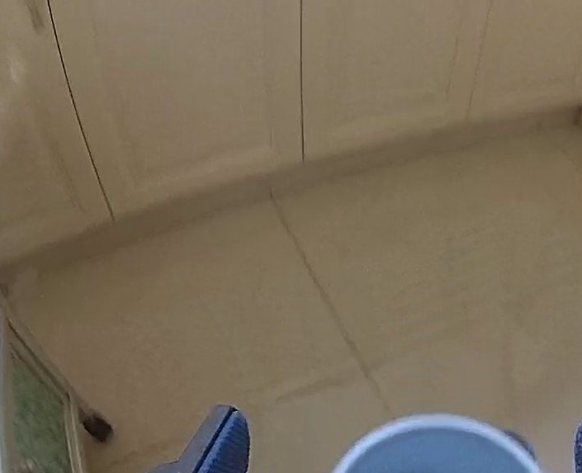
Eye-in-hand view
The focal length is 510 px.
How far into the scene is pixel (173,94), counting from the camera? Measure in cm. Return JSON.
=> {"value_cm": 99.3}
Camera distance of pixel (314,462)? Measure in cm. Return JSON.
=> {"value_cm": 82.8}
Which of pixel (555,130) and pixel (419,276) is at the front, depth-wise? Return JSON.
=> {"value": "pixel (419,276)"}
Depth-wise, pixel (432,62) or pixel (142,446): which comes first? Return JSON.
=> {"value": "pixel (142,446)"}
Please report the distance between the lens and pixel (496,82). Measure in cm. Return JSON.
=> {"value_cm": 128.3}
need distance pixel (555,130) to pixel (173,94)
Measure in cm. Return JSON.
=> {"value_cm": 112.6}
